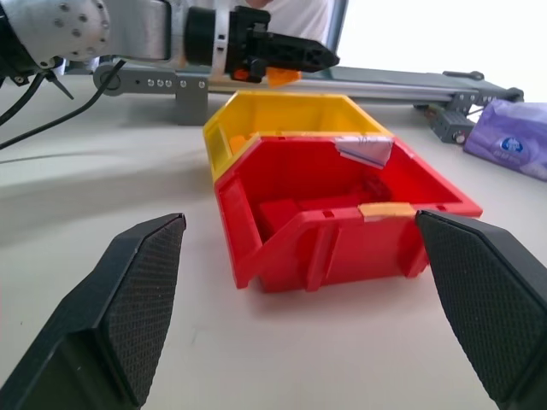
> What's the distance to the spot at pixel (532, 372) from the camera position? Measure in inches.
2.4 inches
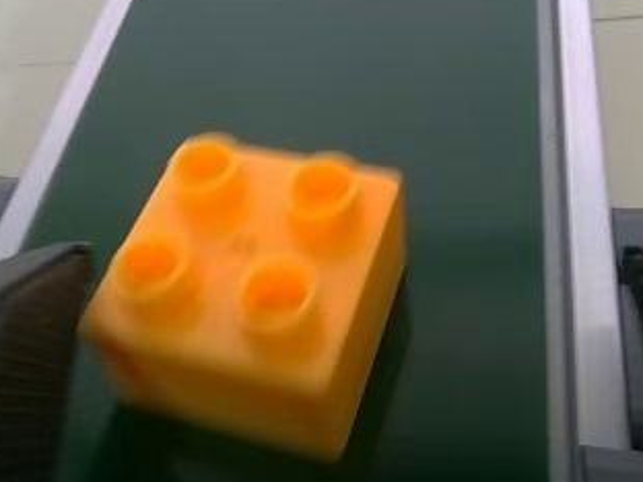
> What's the distance to the spot at pixel (633, 21) from the camera position? Measure in inches.
9.7 inches
